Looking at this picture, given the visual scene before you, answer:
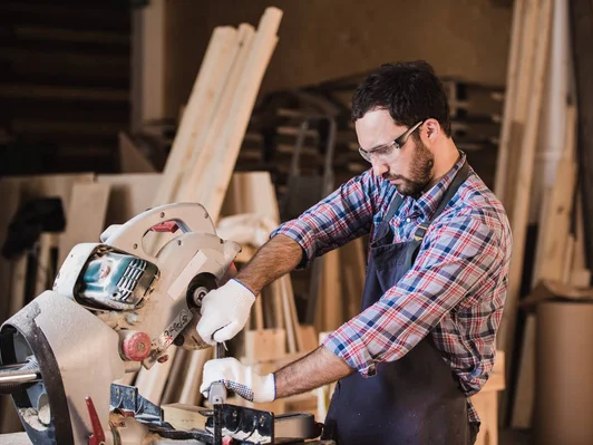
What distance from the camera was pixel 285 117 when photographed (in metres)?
6.10

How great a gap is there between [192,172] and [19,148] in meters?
3.02

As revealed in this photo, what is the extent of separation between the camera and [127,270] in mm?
2003

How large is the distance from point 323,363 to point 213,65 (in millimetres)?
2938

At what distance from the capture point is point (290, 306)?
441 cm

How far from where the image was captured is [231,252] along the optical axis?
2293mm

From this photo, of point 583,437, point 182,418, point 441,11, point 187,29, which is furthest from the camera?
point 187,29

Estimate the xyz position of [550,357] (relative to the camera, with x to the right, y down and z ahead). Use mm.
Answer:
(1202, 639, 4803)

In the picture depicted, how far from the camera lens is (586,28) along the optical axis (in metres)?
5.28

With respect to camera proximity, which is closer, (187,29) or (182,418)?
(182,418)

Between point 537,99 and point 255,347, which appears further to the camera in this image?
point 537,99

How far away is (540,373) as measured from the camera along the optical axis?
4.86 m

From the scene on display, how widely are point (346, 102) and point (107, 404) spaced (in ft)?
15.7

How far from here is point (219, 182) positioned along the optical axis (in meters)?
4.37

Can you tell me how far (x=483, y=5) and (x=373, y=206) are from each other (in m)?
3.83

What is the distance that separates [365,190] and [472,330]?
1.62 feet

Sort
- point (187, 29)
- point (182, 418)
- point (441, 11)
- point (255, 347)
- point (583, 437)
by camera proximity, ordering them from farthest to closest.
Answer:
point (187, 29)
point (441, 11)
point (583, 437)
point (255, 347)
point (182, 418)

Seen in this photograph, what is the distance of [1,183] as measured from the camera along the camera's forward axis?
5840 millimetres

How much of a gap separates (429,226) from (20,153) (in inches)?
213

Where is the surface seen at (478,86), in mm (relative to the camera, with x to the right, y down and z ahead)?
(1059, -790, 5889)

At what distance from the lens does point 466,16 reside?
20.1 feet

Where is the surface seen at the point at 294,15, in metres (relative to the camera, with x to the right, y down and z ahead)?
(-0.01, -1.50, 7.34)

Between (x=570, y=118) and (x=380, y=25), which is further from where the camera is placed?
(x=380, y=25)
